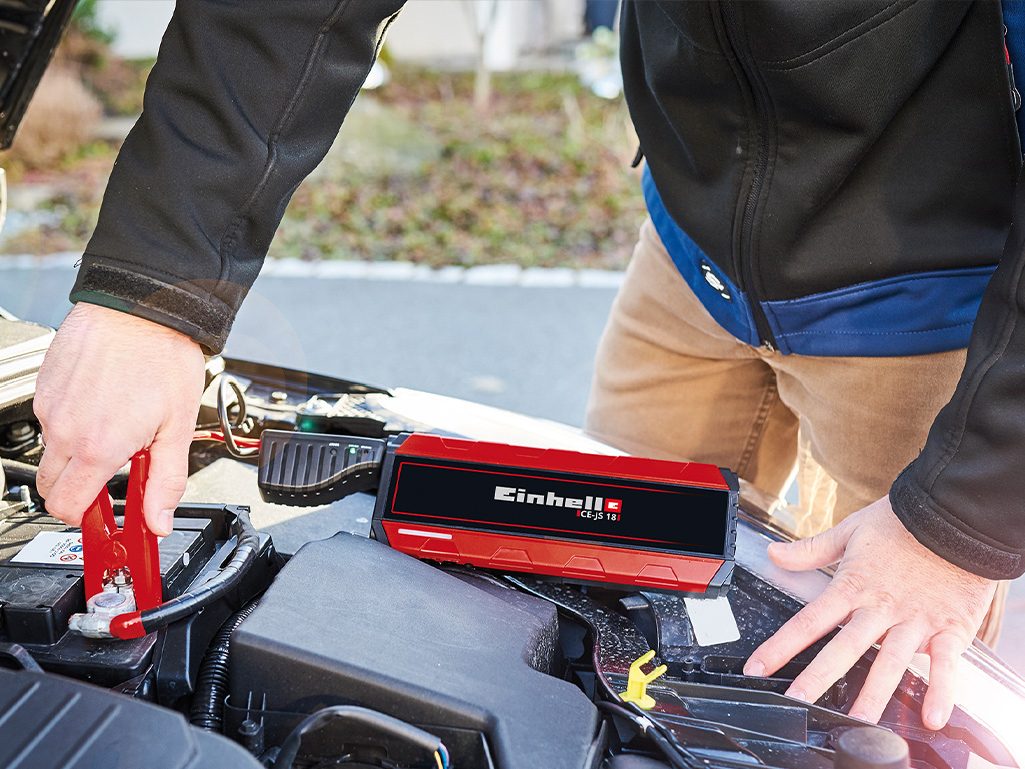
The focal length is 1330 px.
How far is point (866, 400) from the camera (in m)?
1.321
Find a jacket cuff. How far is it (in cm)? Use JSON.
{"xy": [156, 300], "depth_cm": 102.9}
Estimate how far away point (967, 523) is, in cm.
105.3
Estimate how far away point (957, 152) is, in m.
1.190
